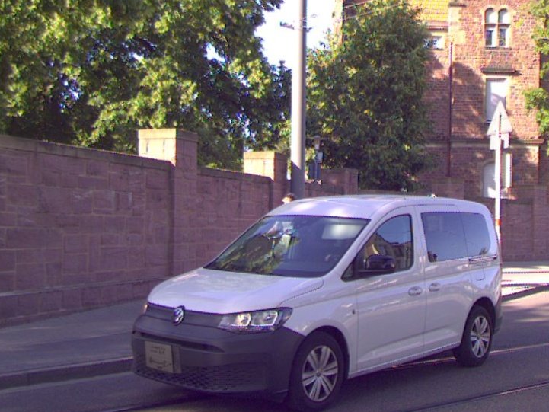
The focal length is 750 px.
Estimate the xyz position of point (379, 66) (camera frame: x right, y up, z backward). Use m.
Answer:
(3.67, 4.65, -26.08)

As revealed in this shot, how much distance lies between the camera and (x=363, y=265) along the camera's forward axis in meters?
6.78

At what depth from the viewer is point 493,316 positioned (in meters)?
8.44

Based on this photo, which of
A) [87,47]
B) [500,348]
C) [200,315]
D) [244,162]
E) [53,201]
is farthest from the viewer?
[87,47]

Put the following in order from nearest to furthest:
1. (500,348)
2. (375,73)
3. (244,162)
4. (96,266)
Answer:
(500,348) → (96,266) → (244,162) → (375,73)

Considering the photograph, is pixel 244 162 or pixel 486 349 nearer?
pixel 486 349

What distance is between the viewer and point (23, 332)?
8742mm

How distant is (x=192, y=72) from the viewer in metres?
33.1

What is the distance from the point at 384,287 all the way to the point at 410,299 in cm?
42

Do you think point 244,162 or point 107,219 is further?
point 244,162

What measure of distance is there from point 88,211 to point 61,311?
1560 mm

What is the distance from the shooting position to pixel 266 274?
685 centimetres

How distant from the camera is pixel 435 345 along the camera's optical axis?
7.48 metres

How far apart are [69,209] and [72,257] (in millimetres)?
656

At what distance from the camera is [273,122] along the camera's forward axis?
34.5 metres

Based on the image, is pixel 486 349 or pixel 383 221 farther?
pixel 486 349

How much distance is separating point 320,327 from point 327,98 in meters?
20.7

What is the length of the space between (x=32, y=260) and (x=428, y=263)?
5.40 m

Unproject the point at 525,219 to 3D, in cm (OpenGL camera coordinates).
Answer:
(921, -49, -2705)

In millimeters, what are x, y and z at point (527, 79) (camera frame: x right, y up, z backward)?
(14720, 7068, -43151)

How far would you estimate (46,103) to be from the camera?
123ft

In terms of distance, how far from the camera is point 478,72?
4309cm

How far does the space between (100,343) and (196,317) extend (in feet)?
6.23
